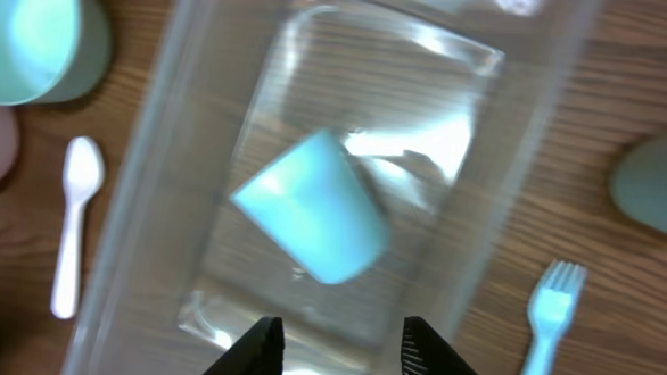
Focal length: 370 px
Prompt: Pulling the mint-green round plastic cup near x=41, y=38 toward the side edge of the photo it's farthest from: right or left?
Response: right

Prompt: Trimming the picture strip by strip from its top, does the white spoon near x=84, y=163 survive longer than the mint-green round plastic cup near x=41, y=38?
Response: yes

